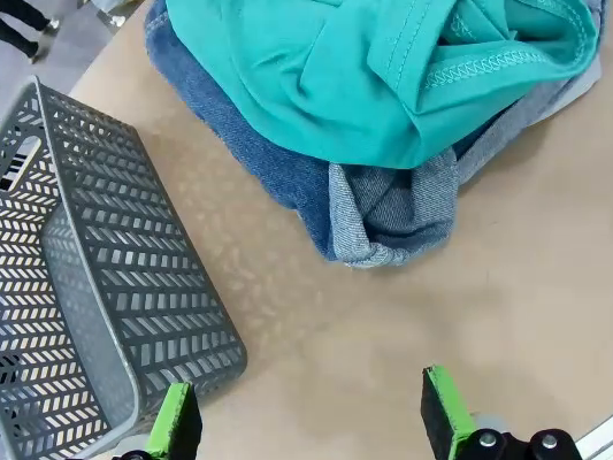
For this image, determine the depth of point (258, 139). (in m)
Around 0.216 m
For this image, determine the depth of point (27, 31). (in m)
Around 2.344 m
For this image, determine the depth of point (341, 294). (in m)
Around 0.290 m
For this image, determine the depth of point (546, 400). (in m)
Around 0.223 m
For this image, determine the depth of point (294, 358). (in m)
Around 0.300 m
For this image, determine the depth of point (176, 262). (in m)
Around 0.311 m
